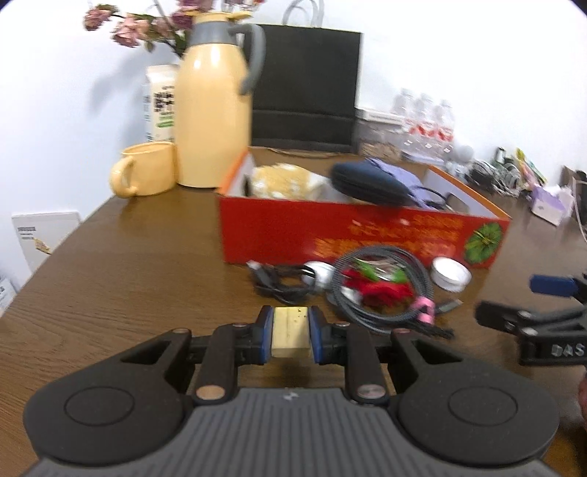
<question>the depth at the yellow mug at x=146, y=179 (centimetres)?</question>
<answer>roughly 39.8 centimetres</answer>
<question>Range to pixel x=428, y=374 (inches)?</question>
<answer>roughly 2.4 inches</answer>
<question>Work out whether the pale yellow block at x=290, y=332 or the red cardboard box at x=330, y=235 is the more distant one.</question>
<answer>the red cardboard box</answer>
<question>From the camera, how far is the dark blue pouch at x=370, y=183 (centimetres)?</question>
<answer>roughly 20.9 centimetres</answer>
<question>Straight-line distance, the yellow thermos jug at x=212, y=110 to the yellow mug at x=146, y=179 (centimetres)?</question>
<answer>roughly 15.6 centimetres</answer>
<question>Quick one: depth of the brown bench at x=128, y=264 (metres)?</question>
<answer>roughly 0.250 metres</answer>
